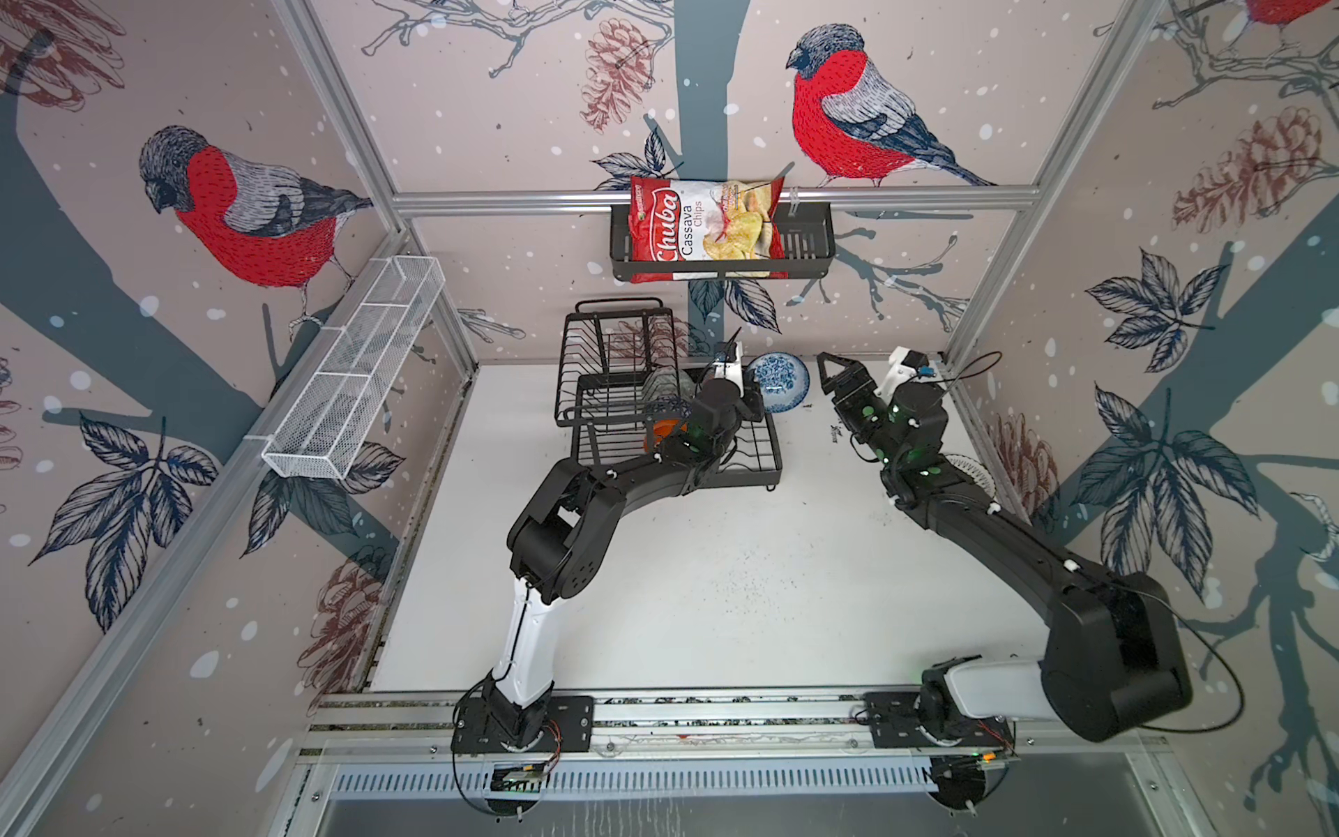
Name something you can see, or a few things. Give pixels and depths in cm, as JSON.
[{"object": "red cassava chips bag", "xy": [669, 220], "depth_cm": 90.6}]
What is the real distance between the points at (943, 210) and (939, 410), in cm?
59.5
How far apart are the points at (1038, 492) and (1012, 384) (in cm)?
24.2
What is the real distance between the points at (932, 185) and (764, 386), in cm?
50.2
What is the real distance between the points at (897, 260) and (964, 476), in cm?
63.3
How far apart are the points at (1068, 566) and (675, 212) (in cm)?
74.9
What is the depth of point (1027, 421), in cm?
102.1
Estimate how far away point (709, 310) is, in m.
1.200
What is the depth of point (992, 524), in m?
0.540
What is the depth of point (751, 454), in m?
1.047
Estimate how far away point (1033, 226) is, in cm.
99.0
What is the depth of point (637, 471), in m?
0.621
